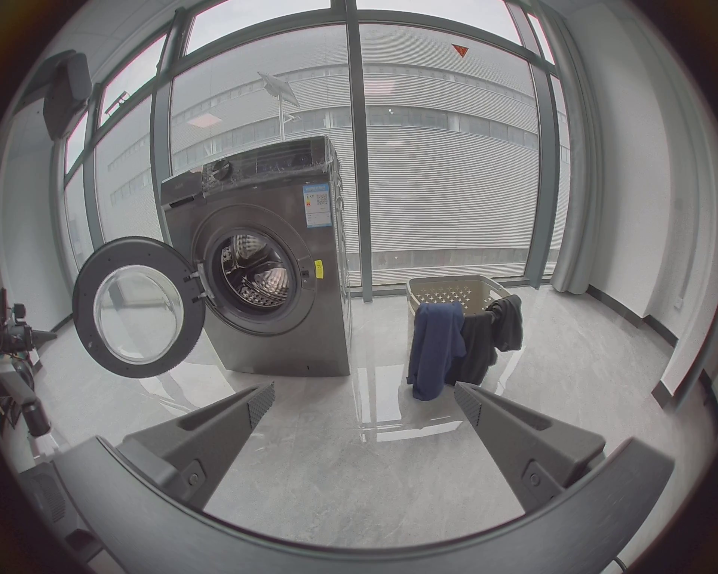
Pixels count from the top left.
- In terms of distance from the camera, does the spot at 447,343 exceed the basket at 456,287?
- no
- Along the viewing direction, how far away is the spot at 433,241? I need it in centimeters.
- 134.0 centimeters
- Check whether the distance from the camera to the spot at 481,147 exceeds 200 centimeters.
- no
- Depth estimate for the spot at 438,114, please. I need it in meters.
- 0.954 meters
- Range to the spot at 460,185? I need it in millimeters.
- 1169 millimeters
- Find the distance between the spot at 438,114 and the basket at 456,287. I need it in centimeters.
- 114.5 centimeters
